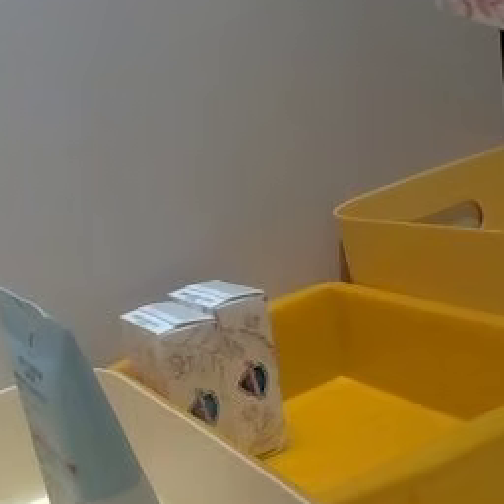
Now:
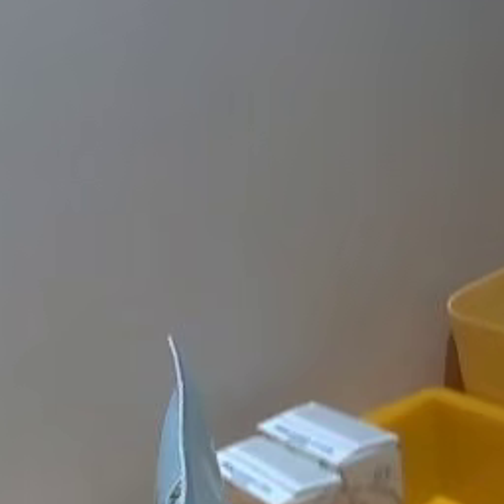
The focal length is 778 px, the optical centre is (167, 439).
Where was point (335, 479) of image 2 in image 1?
[209, 318]
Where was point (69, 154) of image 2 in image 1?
[12, 74]
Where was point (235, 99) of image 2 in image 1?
[143, 35]
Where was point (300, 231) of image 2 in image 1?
[204, 143]
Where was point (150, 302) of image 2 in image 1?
[80, 193]
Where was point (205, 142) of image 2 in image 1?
[120, 68]
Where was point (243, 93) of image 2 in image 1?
[149, 31]
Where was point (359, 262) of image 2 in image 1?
[258, 172]
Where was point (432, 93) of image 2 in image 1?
[314, 34]
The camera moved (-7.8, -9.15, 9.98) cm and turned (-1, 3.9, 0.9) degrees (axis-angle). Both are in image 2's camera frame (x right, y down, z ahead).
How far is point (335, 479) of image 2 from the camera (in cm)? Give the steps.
In image 1: (209, 318)
Lens distortion: small
With the camera's turn undone = (209, 318) rotated by (1, -3.9, -0.9) degrees = (154, 304)
Shift in x = 154 - 335 = -181 px
Pixels from centre = 154 - 167 = -13 px
Depth = (focal length × move right - pixels from centre × move ahead) / shift = (778 × (-7.8) - (-13) × 9.98) / (-181) = (-6068.4 - (-129.74)) / (-181) = -5938.66 / (-181) = 32.8 cm
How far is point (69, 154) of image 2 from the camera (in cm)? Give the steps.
In image 1: (12, 74)
Lens distortion: small
With the camera's turn undone = (12, 74) rotated by (1, -3.9, -0.9) degrees = (-51, 54)
Shift in x = -51 - 69 = -120 px
Pixels from centre = -51 - 167 = -218 px
Depth = (focal length × move right - pixels from centre × move ahead) / shift = (778 × (-7.8) - (-218) × 9.98) / (-120) = (-6068.4 - (-2175.64)) / (-120) = -3892.76 / (-120) = 32.4 cm
